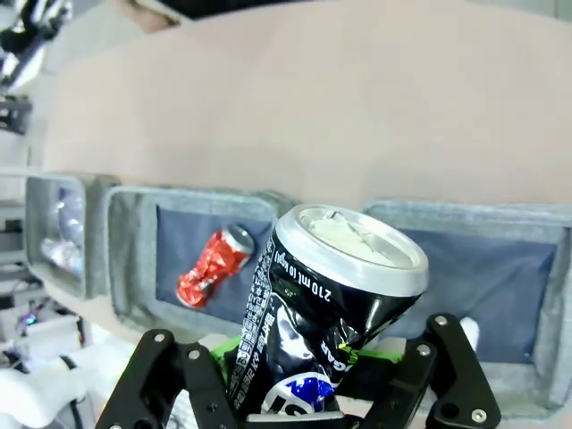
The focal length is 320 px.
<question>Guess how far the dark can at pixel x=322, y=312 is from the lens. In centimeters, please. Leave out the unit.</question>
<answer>8.8</answer>
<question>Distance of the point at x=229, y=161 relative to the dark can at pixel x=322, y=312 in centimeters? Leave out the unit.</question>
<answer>39.3</answer>
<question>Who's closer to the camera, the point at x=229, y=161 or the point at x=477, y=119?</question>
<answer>point at x=477, y=119</answer>
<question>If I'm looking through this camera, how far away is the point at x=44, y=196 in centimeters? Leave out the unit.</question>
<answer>62.1</answer>
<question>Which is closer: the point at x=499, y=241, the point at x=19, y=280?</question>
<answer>point at x=499, y=241</answer>
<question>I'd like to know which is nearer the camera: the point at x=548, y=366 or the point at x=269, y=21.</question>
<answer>point at x=548, y=366</answer>
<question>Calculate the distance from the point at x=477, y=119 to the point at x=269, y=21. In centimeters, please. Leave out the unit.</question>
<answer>31.7</answer>
